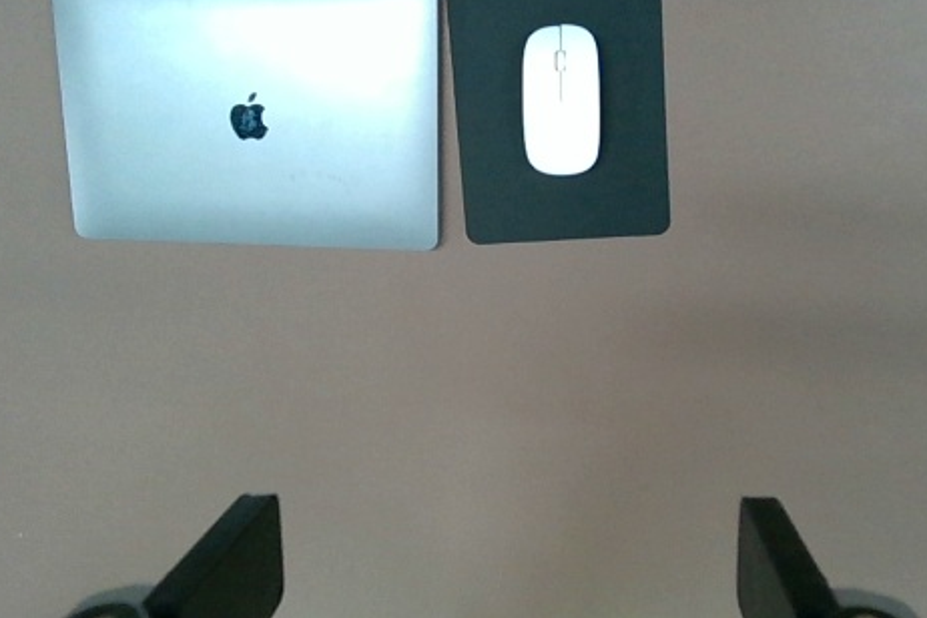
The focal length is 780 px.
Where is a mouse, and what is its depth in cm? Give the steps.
Position in the image: (560, 99)
Opposite edges: (561, 25), (561, 175)
Apparent size = 175 − 25 = 150 px
Actual size ≈ 11.4 cm
Distance from the camera = focal length × actual size ÷ apparent size = 780 × 11.4 ÷ 150 = 59.3 cm
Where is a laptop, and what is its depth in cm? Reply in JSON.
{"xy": [247, 111], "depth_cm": 61.5}
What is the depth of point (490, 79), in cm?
60.9
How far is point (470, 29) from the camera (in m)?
0.60
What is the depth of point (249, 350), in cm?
66.0
